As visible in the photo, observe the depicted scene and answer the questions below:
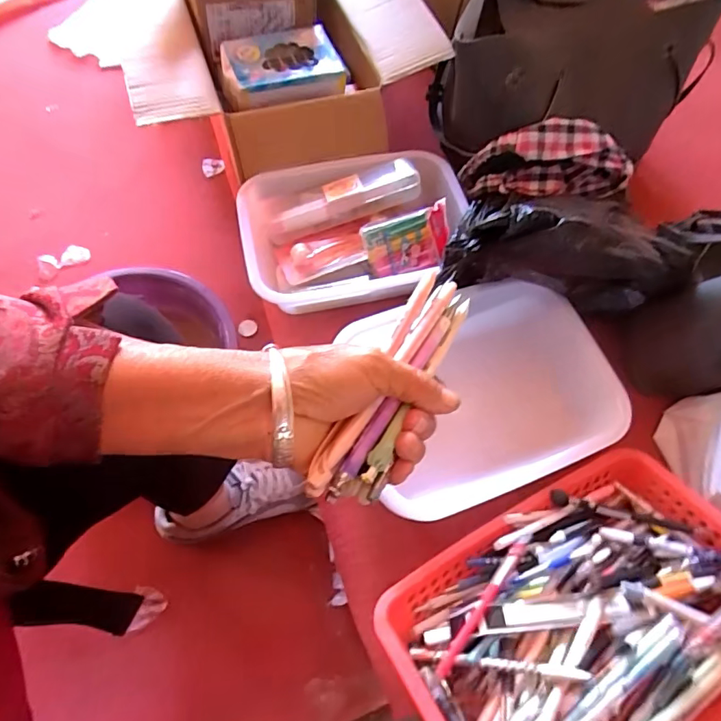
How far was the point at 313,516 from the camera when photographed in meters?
0.703

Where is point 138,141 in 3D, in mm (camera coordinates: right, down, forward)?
(-474, -468, 1073)

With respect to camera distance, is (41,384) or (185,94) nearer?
(41,384)

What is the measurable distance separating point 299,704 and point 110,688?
22.4cm

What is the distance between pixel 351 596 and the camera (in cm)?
53.4

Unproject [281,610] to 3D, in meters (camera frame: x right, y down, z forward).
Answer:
(-0.105, 0.332, 0.666)

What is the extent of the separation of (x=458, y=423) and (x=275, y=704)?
406 mm

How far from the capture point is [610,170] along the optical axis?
629 mm

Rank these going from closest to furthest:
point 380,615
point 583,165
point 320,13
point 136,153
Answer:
1. point 380,615
2. point 583,165
3. point 320,13
4. point 136,153

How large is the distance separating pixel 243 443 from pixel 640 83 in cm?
69.9

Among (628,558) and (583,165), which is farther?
(583,165)

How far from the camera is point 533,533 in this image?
1.604 feet

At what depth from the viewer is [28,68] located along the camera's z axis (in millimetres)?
1136

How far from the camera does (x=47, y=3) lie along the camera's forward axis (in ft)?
3.852

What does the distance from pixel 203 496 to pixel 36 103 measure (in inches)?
41.81

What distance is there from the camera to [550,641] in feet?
1.379

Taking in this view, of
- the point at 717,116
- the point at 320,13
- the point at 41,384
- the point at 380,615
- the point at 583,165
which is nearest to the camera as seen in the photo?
the point at 41,384

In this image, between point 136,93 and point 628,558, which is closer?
point 628,558

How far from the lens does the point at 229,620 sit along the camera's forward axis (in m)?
0.656

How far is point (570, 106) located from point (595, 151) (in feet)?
0.233

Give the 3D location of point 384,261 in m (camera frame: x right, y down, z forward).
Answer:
(0.030, -0.126, 0.641)

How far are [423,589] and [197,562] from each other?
0.354 meters

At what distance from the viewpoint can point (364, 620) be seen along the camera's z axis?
51.6 centimetres
